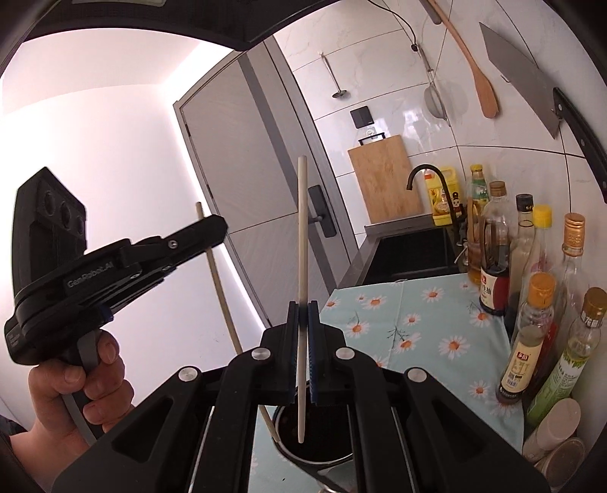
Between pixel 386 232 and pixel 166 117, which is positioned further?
pixel 166 117

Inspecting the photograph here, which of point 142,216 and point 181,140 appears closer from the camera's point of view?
point 142,216

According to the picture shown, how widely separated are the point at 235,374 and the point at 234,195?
4.863 feet

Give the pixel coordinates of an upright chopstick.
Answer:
(301, 242)

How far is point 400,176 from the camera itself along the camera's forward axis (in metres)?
0.926

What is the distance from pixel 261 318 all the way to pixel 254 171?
114.4 centimetres

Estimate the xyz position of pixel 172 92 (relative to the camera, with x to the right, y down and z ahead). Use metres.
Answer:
(-0.988, -1.213, 1.263)

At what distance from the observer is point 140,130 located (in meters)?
1.142

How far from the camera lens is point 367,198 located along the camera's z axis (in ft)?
3.398

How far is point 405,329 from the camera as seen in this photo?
447mm

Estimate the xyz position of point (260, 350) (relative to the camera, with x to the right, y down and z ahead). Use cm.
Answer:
(-1.5, 3.6, 7.9)

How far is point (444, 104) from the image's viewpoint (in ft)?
2.155

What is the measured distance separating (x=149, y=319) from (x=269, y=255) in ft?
2.880

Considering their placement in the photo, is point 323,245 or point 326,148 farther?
point 323,245

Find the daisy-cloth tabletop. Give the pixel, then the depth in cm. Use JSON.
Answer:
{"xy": [410, 322], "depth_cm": 45.7}

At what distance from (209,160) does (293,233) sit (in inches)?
29.77

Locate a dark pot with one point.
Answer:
(314, 444)

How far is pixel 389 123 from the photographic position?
858mm

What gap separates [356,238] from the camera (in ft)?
3.893

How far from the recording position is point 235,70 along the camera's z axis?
103.5 centimetres
